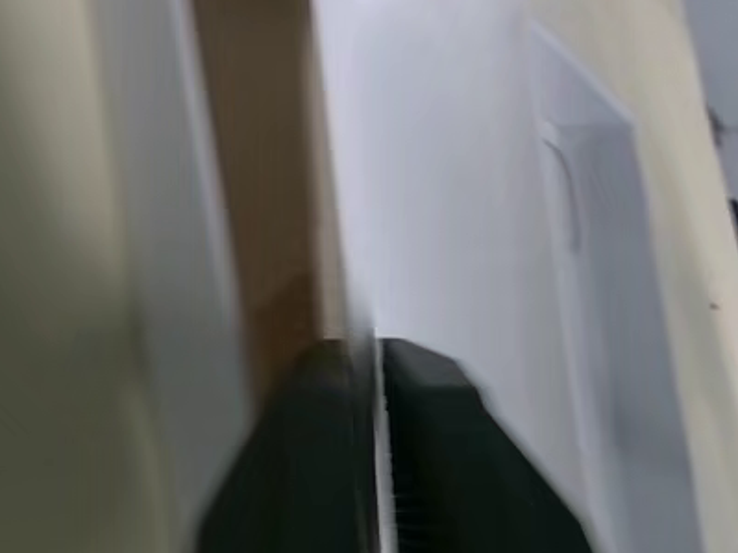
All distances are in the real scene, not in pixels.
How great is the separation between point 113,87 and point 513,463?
89 mm

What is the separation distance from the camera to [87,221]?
0.358ft

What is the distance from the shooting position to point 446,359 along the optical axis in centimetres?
9.0

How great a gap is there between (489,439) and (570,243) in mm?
204

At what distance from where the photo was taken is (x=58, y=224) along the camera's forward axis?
0.343 ft

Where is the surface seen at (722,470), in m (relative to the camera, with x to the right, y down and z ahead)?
(0.197, 0.109, 0.420)

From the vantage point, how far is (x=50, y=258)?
103 millimetres

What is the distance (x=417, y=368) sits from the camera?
0.086 m

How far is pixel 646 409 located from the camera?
11.49 inches

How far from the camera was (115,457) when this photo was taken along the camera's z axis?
0.104 metres

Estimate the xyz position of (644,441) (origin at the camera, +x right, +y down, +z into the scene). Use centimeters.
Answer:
(10.6, 6.4, 28.8)

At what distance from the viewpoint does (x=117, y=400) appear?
0.106 meters

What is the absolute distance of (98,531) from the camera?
9.8 centimetres

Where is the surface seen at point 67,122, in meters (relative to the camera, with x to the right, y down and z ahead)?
(-0.047, -0.024, 0.110)
